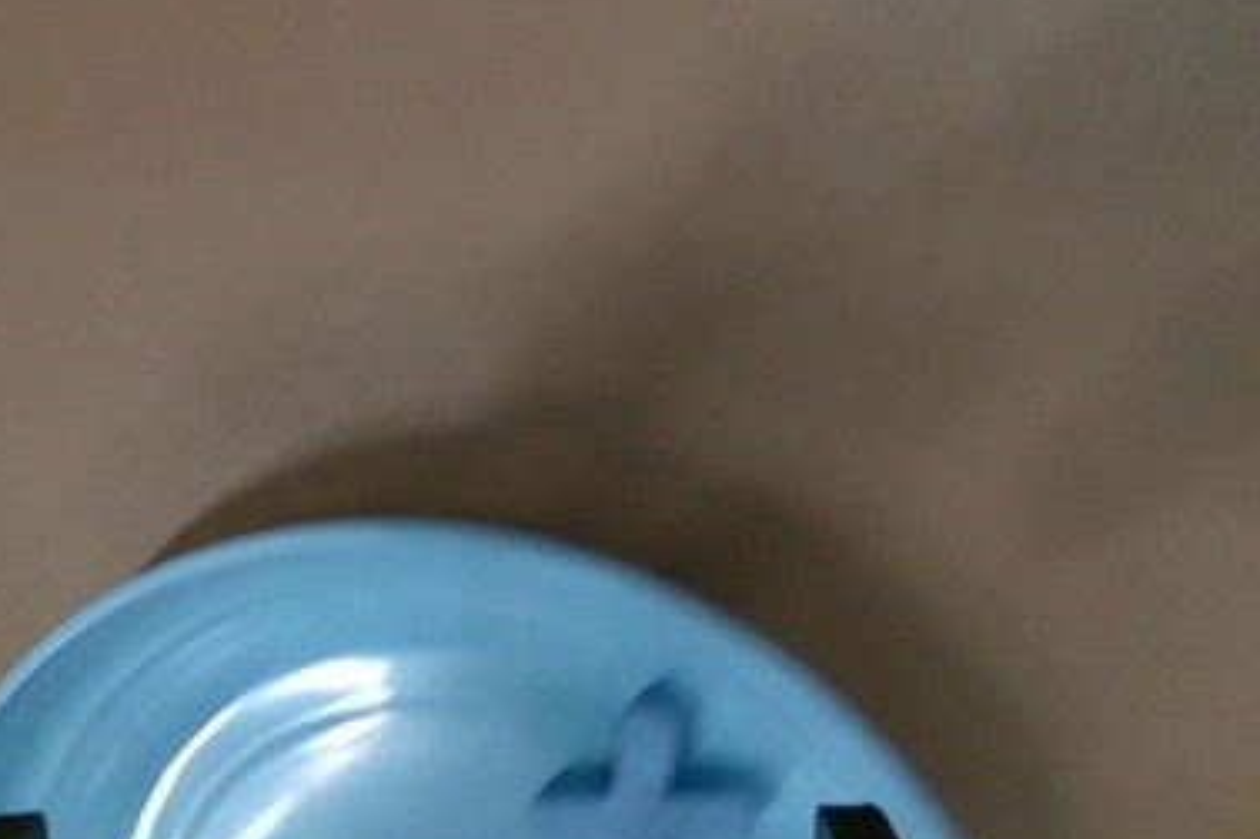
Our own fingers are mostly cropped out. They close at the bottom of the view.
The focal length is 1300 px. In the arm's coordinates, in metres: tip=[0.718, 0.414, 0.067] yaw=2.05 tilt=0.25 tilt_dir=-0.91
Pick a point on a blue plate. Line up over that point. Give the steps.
Blue plate: pixel (429, 813)
Spot straight below the gripper: (531, 663)
Error right in the picture ≈ -0.019 m
Error up in the picture ≈ -0.031 m
Picture right, in the arm's axes = (cos(yaw), sin(yaw)) = (cos(2.05), sin(2.05)) = (-0.461, 0.887)
Picture up, in the arm's axes = (-sin(yaw), cos(yaw)) = (-0.887, -0.461)
Move = error right × picture right + error up × picture up = -0.019 × (-0.461, 0.887) + (-0.031) × (-0.887, -0.461) = (0.036, -0.003) m
New position = tip + move = (0.718, 0.414) + (0.036, -0.003) = (0.754, 0.411) m
Distance to move = √(0.036² + (-0.003)²) = 0.036 m
Lined up before the move (within 0.02 m)? 0.036 ≥ 0.02, so no
